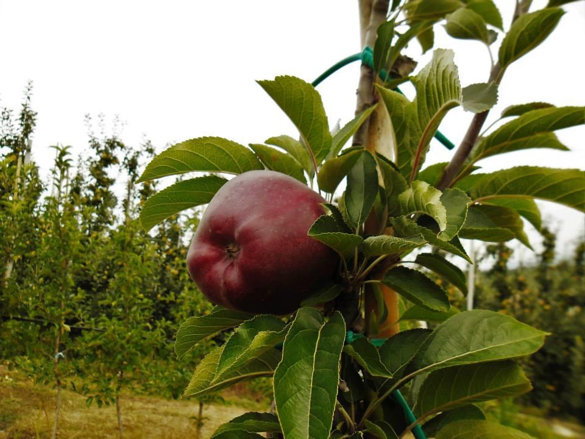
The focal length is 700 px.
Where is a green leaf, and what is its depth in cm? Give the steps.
Pixel: (476, 341)
Edge pixels: (409, 364), (546, 333)
Span in pixels = sqrt((546 - 409)^2 + (364 - 333)^2) = 140 px
True span ≈ 7.3 cm
Depth = focal length * true span / span in pixels = 700 * 7.3 / 140 = 36.5 cm
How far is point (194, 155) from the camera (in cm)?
42.3
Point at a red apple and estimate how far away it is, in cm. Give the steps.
Pixel: (260, 245)
Edge pixels: (233, 308), (289, 177)
Span in pixels = sqrt((289 - 233)^2 + (308 - 177)^2) = 142 px
True span ≈ 7.8 cm
Depth = focal length * true span / span in pixels = 700 * 7.8 / 142 = 38.5 cm
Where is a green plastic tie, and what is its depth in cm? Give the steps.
Pixel: (382, 76)
Edge pixels: (341, 60), (454, 146)
Span in pixels = sqrt((454 - 341)^2 + (146 - 60)^2) = 142 px
True span ≈ 9.7 cm
Depth = focal length * true span / span in pixels = 700 * 9.7 / 142 = 47.8 cm
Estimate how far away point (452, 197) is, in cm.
37.1
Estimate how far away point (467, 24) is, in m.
0.429
